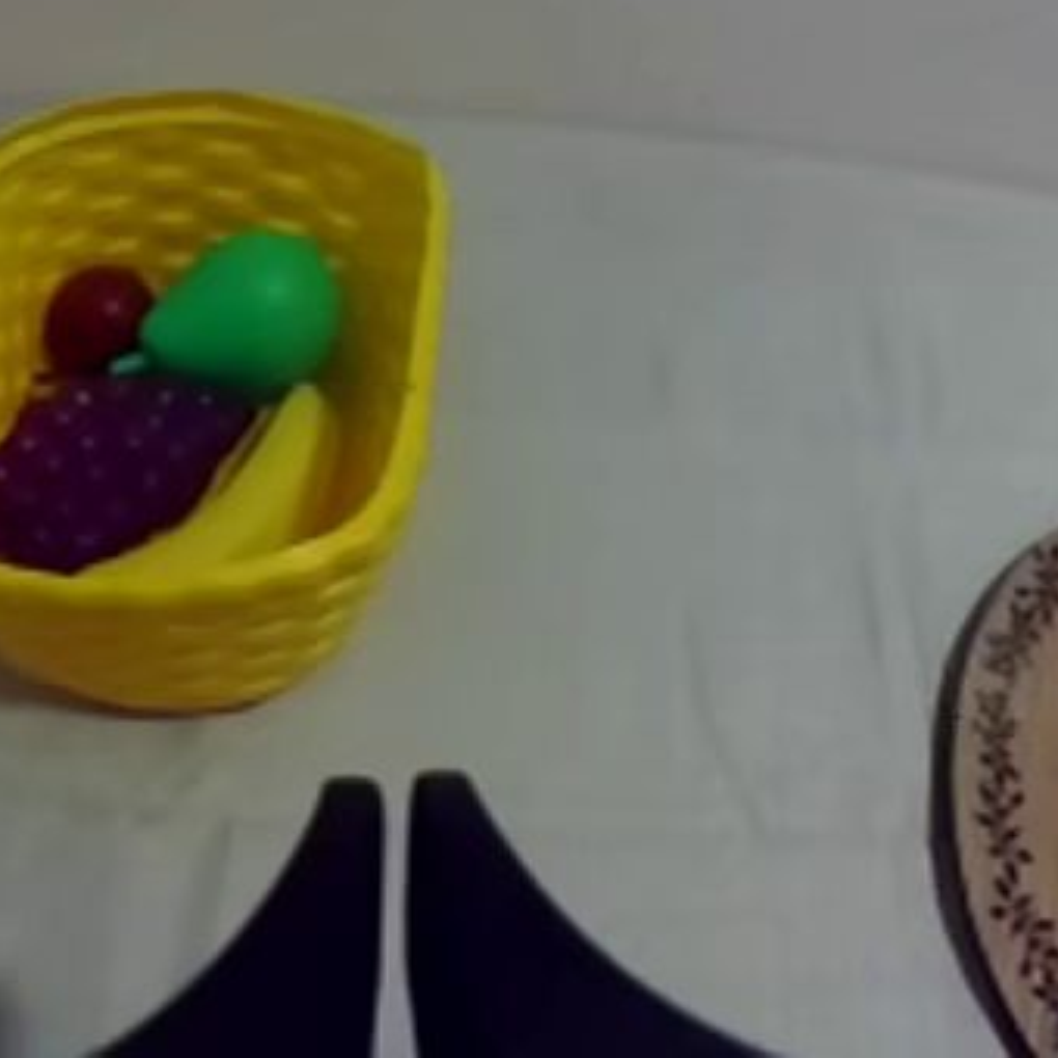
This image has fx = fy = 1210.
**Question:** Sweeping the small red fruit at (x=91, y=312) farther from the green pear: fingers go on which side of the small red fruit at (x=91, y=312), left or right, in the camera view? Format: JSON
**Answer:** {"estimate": "right"}

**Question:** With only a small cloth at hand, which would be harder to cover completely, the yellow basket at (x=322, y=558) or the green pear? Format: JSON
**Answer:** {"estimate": "the yellow basket"}

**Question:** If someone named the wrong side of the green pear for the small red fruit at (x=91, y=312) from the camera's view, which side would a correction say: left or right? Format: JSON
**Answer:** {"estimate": "left"}

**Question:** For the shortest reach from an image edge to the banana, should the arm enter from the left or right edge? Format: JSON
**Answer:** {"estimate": "left"}

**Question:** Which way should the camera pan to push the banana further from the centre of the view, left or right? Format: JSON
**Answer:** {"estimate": "right"}

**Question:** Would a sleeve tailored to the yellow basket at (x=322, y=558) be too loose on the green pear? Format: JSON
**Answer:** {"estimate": "yes"}

